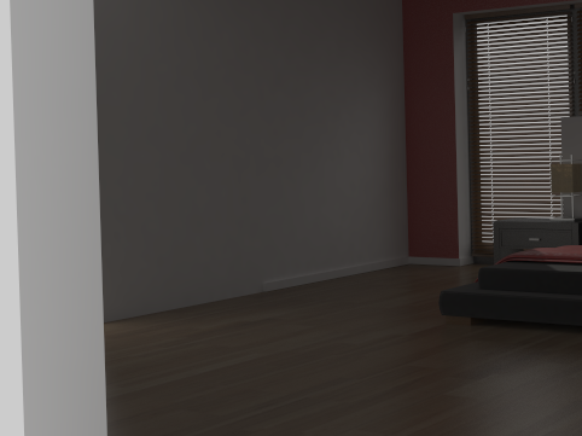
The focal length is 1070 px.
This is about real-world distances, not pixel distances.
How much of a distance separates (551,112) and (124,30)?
362 cm

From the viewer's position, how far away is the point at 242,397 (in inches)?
175

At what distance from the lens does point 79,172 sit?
220 centimetres

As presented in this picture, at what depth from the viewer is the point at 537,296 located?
5.63 meters

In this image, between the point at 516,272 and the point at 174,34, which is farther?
the point at 174,34

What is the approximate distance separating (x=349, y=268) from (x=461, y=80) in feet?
6.12

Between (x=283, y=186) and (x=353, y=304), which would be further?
(x=283, y=186)

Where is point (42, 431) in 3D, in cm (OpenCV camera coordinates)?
(-47, 41, 215)

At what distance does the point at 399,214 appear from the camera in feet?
29.7

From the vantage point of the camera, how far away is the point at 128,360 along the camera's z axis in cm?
535

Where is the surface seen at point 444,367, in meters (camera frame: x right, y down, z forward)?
(0.70, 0.68, 4.84)

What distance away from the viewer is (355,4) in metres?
8.51

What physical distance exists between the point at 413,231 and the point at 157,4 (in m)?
3.29

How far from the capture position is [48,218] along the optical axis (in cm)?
214

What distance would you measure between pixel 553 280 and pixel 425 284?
2097mm

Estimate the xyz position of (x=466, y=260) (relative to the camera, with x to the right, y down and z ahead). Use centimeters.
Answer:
(147, 36, 891)

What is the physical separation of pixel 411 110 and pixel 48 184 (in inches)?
280

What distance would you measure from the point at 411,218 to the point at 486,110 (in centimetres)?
113

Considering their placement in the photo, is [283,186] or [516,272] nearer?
[516,272]

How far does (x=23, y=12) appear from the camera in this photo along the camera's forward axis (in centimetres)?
209

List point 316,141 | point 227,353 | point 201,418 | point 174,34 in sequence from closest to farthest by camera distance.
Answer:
point 201,418 → point 227,353 → point 174,34 → point 316,141

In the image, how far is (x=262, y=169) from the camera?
7674mm

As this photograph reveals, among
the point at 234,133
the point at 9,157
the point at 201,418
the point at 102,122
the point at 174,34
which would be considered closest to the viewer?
the point at 9,157
